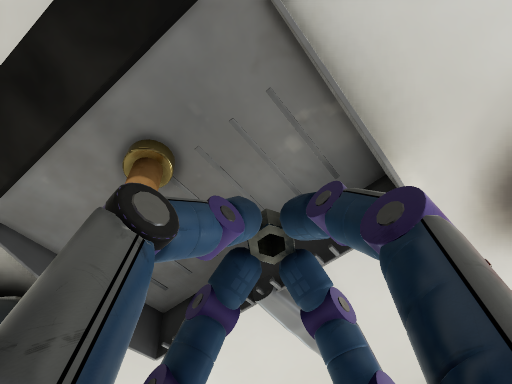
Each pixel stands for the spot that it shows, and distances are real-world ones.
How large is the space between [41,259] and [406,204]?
0.261m

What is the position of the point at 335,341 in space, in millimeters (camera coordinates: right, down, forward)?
(35, 66, 144)

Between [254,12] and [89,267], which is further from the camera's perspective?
[254,12]

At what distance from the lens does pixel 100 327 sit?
2.40 inches

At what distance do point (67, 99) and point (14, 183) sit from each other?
0.078 m

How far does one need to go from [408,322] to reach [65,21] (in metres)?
0.204

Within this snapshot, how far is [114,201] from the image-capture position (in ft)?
0.292

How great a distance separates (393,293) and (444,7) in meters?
0.181

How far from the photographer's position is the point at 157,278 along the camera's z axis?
28.6 cm

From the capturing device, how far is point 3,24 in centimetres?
17.1

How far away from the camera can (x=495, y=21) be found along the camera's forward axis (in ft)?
0.623

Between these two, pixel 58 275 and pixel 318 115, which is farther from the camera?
pixel 318 115

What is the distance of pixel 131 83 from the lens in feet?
0.620

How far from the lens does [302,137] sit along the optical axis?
0.218m

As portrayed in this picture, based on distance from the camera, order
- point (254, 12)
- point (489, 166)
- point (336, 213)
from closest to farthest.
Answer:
point (336, 213), point (254, 12), point (489, 166)

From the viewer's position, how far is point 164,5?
0.546ft

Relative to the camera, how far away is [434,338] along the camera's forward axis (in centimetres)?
6.0

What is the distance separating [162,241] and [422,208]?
0.071 meters

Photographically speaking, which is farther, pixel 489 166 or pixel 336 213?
pixel 489 166

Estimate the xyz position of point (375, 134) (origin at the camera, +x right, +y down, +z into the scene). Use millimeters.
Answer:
(83, -40, 226)

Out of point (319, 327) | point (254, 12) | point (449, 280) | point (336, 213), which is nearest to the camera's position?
point (449, 280)

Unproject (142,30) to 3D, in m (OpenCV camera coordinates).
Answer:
(-0.060, -0.085, 0.172)

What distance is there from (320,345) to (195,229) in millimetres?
86
